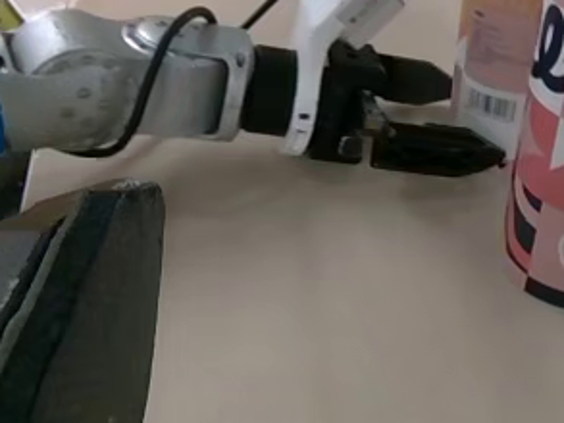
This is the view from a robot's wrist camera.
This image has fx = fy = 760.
**how much further back is pixel (197, 129) compared to pixel (253, 331)
Use a full sentence.**
The difference in camera distance, pixel (197, 129) minus pixel (253, 331), is 7.2 cm.

**Is pixel (497, 174) less than 86 cm from the camera?**
Yes.

**How much depth separates pixel (110, 285) from pixel (218, 258)? Use a full sentence.**
The depth of pixel (218, 258) minus the depth of pixel (110, 285) comes out to 28.7 cm.

**How much distance separates the camera from pixel (226, 68)? Tell me briefly.**
From the lens, pixel (226, 68) is about 38.9 cm away.

**Distance from pixel (110, 285) to pixel (197, 129)? Tell me briefly.**
distance from pixel (197, 129) to pixel (110, 285) is roughly 33.2 cm

**What's the distance from my viewpoint to pixel (351, 158)? Tell me briefly.**
The camera sees pixel (351, 158) at a depth of 41.3 cm.

**how far between pixel (253, 331) and pixel (351, 158)
Use a full sentence.**
The direct distance between pixel (253, 331) and pixel (351, 158) works out to 12.4 cm.

